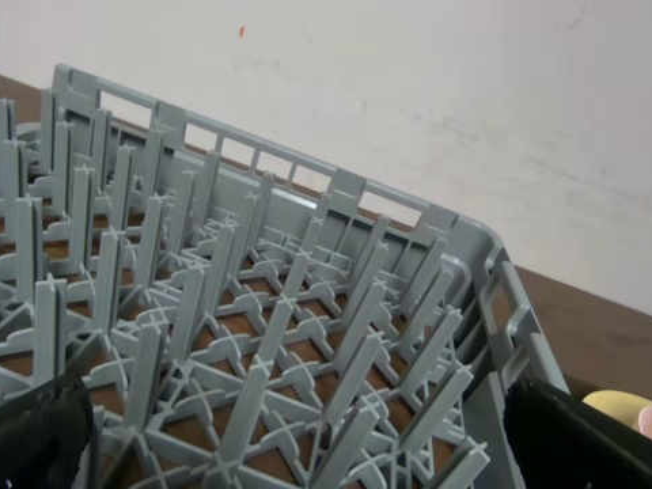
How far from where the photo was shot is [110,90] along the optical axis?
0.42 m

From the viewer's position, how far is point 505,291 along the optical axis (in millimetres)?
348

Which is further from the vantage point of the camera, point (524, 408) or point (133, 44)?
point (133, 44)

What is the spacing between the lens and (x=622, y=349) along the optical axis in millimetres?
533

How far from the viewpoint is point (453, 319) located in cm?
29.5

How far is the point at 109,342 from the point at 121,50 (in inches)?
17.68

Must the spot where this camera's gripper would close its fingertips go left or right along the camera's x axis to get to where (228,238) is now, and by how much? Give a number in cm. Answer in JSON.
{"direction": "left", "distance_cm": 5.7}

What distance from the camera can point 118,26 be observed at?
1.799ft

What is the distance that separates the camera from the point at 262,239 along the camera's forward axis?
1.437ft

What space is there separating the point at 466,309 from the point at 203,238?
0.828 feet

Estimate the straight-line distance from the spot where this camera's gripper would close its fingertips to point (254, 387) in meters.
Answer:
0.12

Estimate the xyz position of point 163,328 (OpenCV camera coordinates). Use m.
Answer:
(-0.077, 0.039, 0.203)

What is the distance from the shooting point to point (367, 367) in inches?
9.97

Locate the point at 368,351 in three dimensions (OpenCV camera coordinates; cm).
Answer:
(2.3, 5.9, 24.8)

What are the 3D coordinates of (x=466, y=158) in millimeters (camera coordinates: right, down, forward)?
(178, -110, 577)

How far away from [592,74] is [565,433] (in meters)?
0.57

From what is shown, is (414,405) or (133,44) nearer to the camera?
(414,405)

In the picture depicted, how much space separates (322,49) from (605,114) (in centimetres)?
34.2

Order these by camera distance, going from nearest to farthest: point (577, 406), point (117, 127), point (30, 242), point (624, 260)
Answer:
1. point (577, 406)
2. point (30, 242)
3. point (117, 127)
4. point (624, 260)

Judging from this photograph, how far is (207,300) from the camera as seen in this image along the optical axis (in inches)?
12.52

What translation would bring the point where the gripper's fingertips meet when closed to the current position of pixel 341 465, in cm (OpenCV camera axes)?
(1.5, 7.4, 12.0)

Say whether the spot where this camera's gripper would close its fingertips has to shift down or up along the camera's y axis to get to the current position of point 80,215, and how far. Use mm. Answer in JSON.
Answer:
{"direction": "up", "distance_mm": 55}

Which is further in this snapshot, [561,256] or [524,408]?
[561,256]

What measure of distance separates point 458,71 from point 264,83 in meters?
0.24

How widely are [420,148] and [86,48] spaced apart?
0.46 meters

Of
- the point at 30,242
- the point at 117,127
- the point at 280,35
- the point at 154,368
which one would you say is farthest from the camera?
the point at 280,35

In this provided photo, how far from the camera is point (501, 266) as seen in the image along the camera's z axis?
37.2 cm
